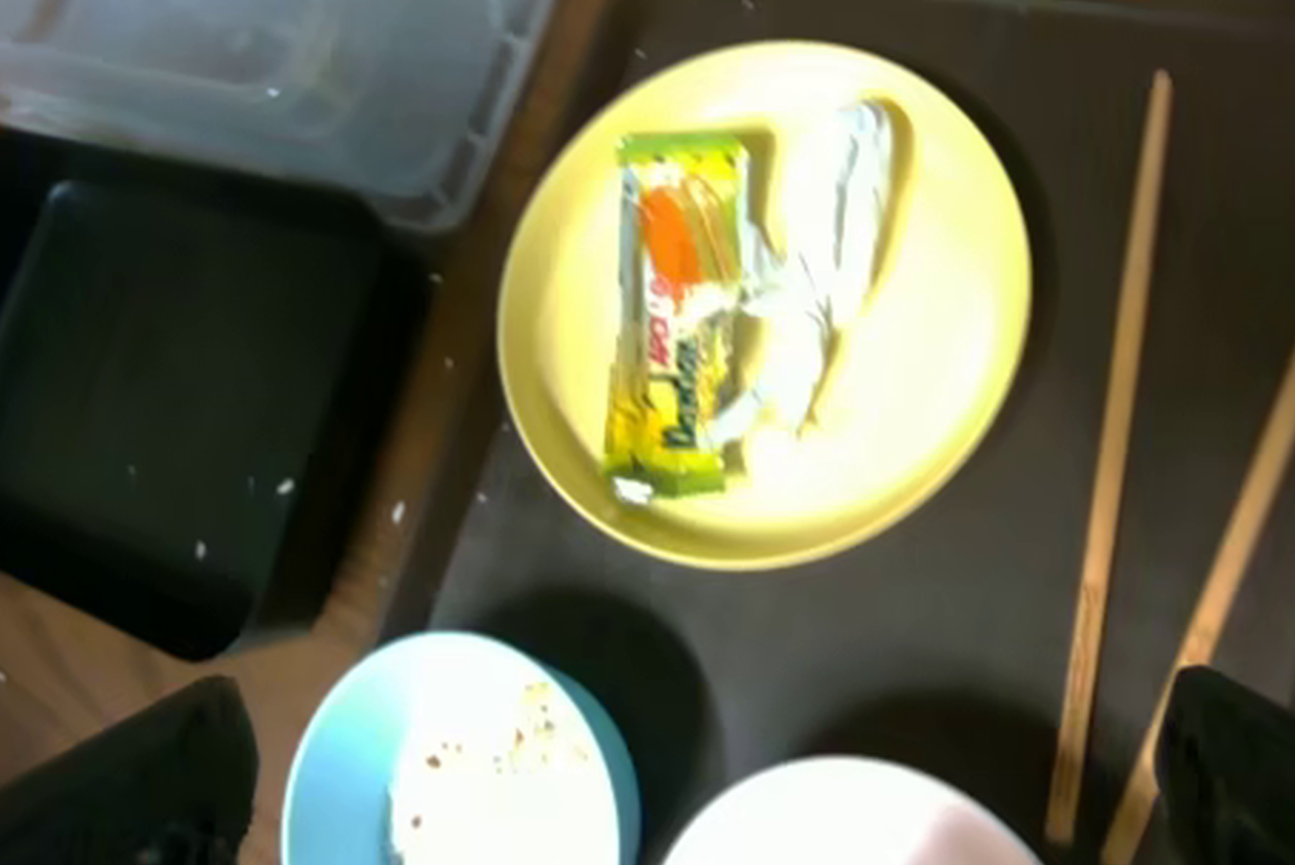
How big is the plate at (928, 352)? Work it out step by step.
True size ≈ 18.4 cm
Edge pixels: (500, 306), (1028, 306)
Size in pixels = 1028 − 500 = 528 px
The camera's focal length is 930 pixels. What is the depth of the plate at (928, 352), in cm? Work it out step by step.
Depth = focal length × true size ÷ size in pixels = 930 × 18.4 ÷ 528 = 32.4 cm
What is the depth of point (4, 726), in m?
0.41
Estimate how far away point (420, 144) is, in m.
0.37
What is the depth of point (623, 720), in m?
0.32
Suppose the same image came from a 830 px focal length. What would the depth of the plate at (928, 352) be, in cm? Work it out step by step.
Depth = focal length × true size ÷ size in pixels = 830 × 18.4 ÷ 528 = 28.9 cm
